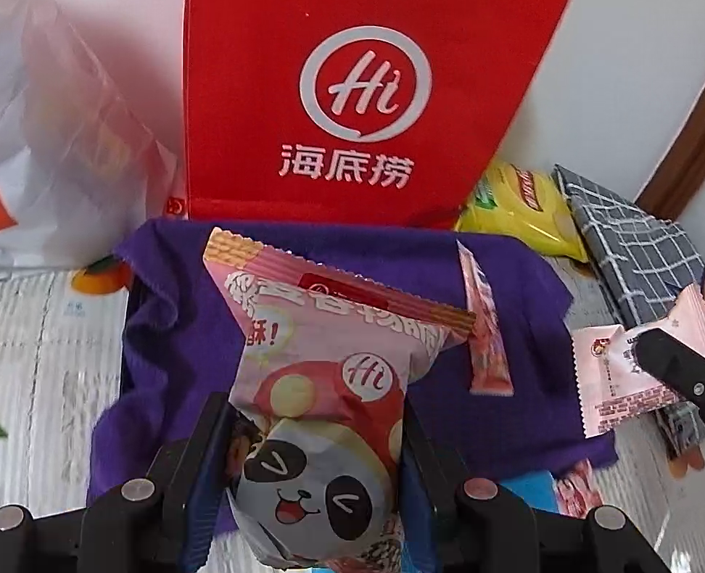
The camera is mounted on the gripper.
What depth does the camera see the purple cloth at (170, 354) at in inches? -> 10.8 inches.
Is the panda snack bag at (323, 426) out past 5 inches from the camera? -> No.
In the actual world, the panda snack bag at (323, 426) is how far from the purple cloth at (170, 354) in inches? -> 8.6 inches.
